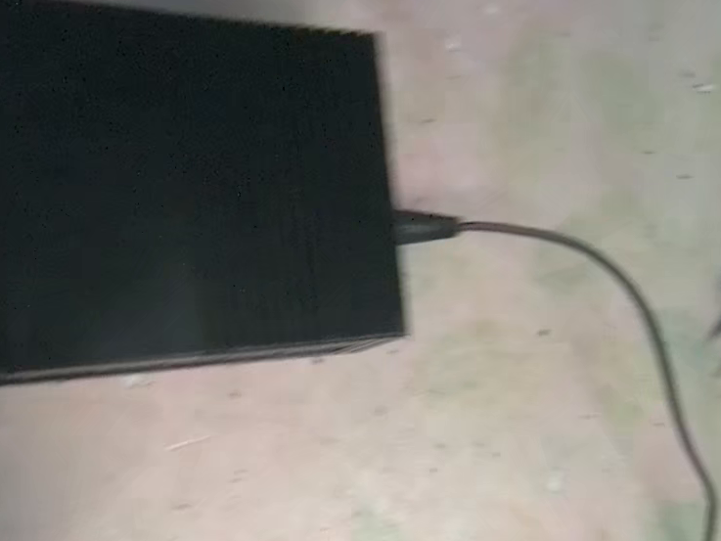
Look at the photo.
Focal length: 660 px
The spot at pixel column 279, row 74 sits 16 centimeters from the camera.
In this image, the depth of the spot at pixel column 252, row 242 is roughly 14 centimeters.
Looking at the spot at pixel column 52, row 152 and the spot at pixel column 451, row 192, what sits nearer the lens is the spot at pixel column 52, row 152.
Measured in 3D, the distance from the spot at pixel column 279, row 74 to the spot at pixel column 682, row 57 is 18 centimeters.
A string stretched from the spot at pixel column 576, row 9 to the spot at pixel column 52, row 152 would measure 18 centimeters.
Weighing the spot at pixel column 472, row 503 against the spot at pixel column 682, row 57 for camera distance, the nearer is the spot at pixel column 472, row 503.
